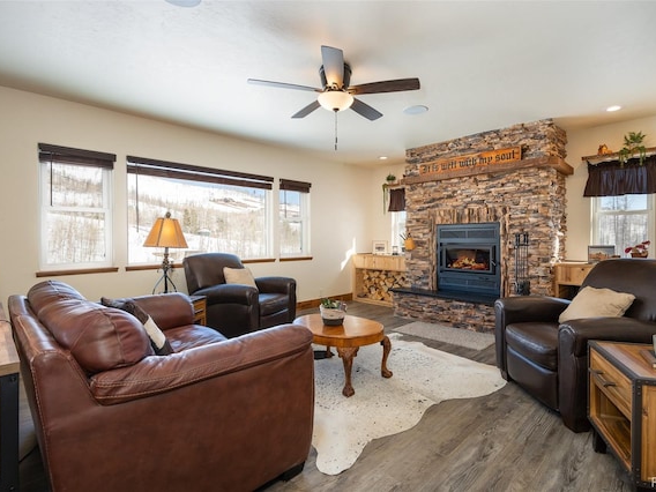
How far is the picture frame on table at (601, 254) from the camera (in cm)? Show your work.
Opposite edges: (587, 253), (615, 253)
Physical span: about 34.0 cm
Apparent span = 615 - 587 = 28 px
Focal length: about 340 px
Depth = focal length * physical span / apparent span = 340 * 34.0 / 28 = 412.9 cm
